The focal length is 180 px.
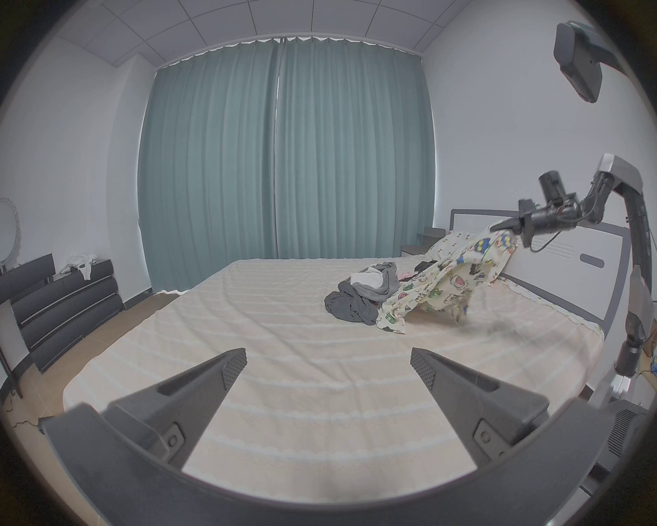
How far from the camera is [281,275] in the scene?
41.49 inches

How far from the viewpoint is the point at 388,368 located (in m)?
0.373

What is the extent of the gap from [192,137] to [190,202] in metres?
0.676

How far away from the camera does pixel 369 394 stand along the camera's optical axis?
308 mm

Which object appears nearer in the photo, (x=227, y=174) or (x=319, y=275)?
(x=319, y=275)

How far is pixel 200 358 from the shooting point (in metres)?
0.370

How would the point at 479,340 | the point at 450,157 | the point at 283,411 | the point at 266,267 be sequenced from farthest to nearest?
the point at 450,157
the point at 266,267
the point at 479,340
the point at 283,411

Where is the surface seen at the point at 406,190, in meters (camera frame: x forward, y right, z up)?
(1.695, 0.828, 0.757)

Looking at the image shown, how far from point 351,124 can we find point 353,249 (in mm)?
1222

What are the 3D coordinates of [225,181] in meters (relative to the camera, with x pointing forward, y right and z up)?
(1.426, -0.949, 0.756)

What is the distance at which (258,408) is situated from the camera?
0.267 meters

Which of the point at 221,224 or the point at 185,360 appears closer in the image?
the point at 185,360

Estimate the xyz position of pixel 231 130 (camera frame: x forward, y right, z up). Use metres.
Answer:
(1.304, -0.906, 1.247)

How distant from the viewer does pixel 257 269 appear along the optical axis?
1175 mm

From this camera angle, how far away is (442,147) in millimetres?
1425

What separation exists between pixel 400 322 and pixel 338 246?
1230 millimetres

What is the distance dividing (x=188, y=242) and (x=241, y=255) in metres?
0.610

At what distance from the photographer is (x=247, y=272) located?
109.8cm

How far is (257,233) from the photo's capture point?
1566 millimetres

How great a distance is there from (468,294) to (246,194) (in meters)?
1.710

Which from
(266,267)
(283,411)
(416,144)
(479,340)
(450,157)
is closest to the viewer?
(283,411)

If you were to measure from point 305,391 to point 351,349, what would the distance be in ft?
0.571

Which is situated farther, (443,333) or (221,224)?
(221,224)
